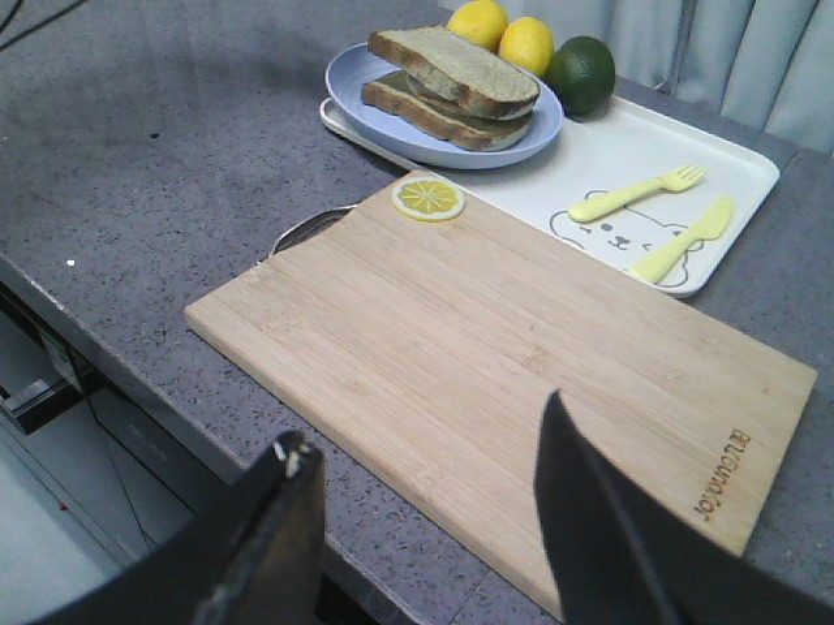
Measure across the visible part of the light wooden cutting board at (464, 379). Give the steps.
Real span ≈ 32.6 cm
Endpoints: (250, 271), (753, 526)
Span in the image = √((753 - 250)² + (526 - 271)²) = 564 px
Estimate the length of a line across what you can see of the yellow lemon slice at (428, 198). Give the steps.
Real span ≈ 5.7 cm
Endpoints: (392, 198), (464, 198)
Span in the image = 464 - 392 = 72 px
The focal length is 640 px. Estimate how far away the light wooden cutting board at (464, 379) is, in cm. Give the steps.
Depth = focal length × real span / span in the image = 640 × 32.6 / 564 = 37.0 cm
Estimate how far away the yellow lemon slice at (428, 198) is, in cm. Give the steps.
Depth = focal length × real span / span in the image = 640 × 5.7 / 72 = 50.7 cm
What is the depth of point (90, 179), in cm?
50.5
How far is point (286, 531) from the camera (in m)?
0.082
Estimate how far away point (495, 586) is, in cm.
30.9
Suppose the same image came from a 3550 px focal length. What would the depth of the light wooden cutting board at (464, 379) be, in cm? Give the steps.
Depth = focal length × real span / span in the image = 3550 × 32.6 / 564 = 205.2 cm
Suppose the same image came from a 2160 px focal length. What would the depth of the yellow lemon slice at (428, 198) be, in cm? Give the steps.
Depth = focal length × real span / span in the image = 2160 × 5.7 / 72 = 171.0 cm
